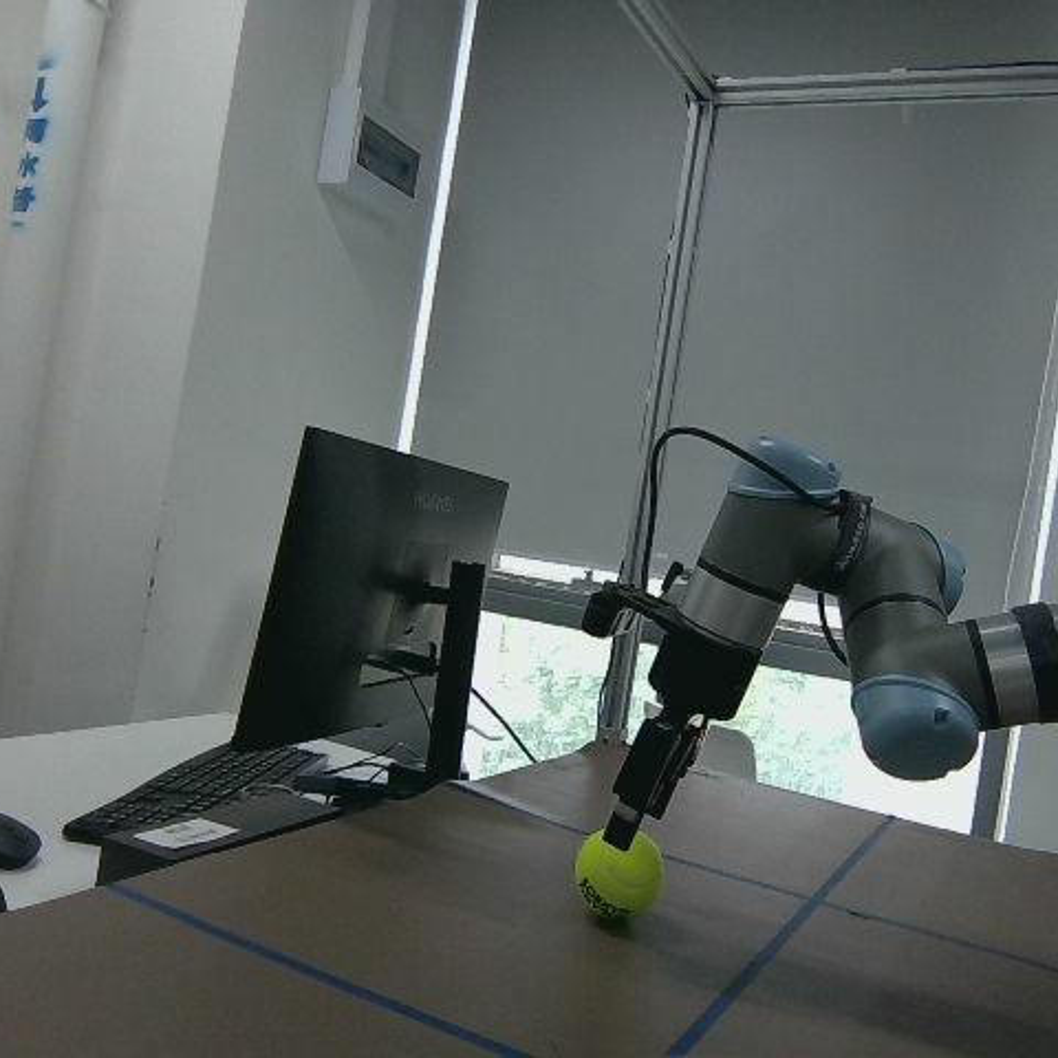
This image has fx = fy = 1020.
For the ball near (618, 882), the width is 66 mm.
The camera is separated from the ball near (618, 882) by 755 mm.
